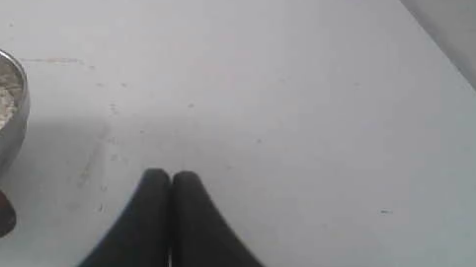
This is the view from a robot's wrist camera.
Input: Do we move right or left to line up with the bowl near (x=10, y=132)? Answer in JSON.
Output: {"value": "left"}
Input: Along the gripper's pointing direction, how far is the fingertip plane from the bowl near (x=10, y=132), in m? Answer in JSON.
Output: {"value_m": 0.152}
